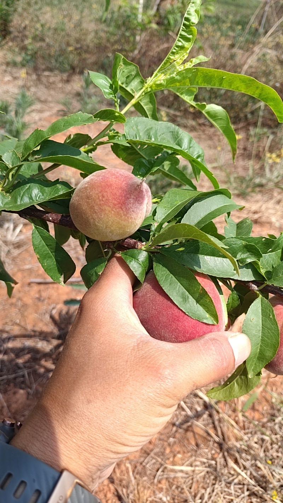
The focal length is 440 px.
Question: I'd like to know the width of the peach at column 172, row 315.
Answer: 2.3 in

